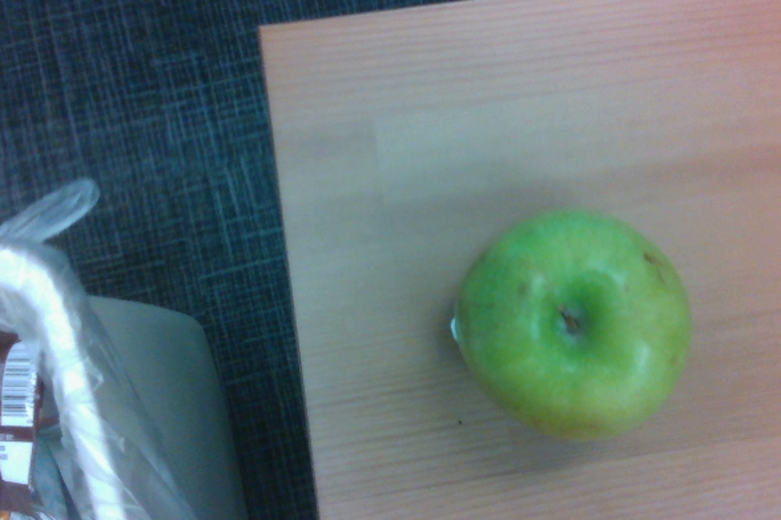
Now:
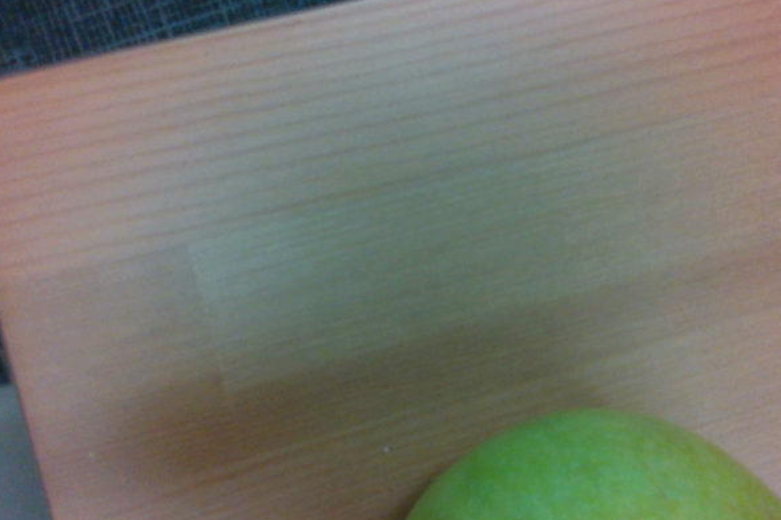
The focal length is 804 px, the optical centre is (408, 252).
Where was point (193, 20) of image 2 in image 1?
hidden
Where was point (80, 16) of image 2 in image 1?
[242, 34]
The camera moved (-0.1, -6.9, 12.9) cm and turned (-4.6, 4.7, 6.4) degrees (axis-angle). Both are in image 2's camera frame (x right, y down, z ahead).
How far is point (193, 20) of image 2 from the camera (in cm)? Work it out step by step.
Match in image 1: hidden, so can't triangulate
Depth by eye: about 59.5 cm
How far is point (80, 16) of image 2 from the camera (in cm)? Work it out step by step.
Match in image 1: (242, 34)
Lens distortion: small
With the camera's turn undone = (242, 34) rotated by (4.6, -4.7, -6.4) degrees = (139, -18)
Shift in x = 139 - 80 = 59 px
Pixels from centre = 139 - 408 = -269 px
Depth = (focal length * move right - pixels from centre * move ahead) / shift = (804 * (-0.1) - (-269) * 12.9) / 59 = (-80.4 - (-3470.1)) / 59 = 3389.7 / 59 = 57.5 cm
